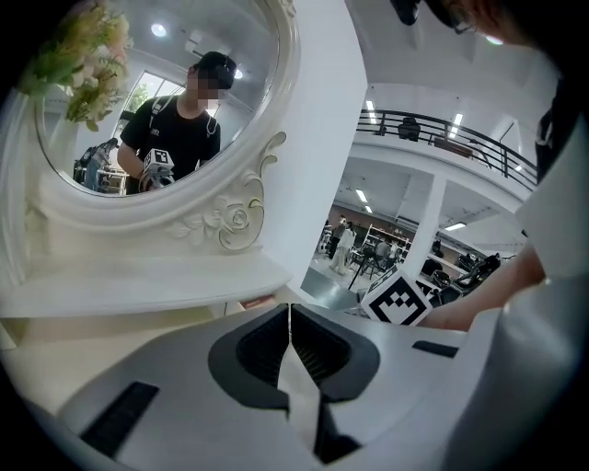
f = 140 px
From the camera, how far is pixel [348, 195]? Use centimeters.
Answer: 403.1
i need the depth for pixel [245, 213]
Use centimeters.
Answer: 29.6
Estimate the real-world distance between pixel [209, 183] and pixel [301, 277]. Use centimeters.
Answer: 69.8
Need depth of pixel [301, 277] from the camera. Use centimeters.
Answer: 79.3
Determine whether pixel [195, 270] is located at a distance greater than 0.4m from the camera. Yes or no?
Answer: no
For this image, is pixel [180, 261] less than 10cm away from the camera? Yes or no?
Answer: no
